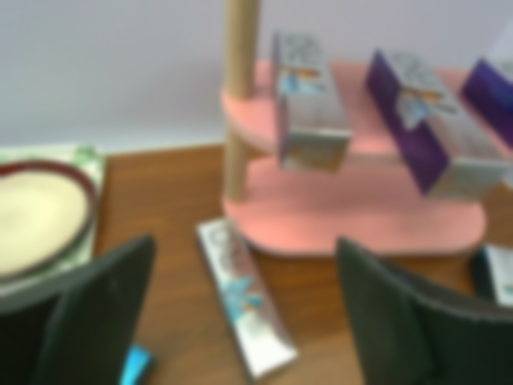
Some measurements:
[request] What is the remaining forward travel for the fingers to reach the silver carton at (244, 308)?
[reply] 4.9 cm
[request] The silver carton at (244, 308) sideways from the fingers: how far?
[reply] 1.0 cm left
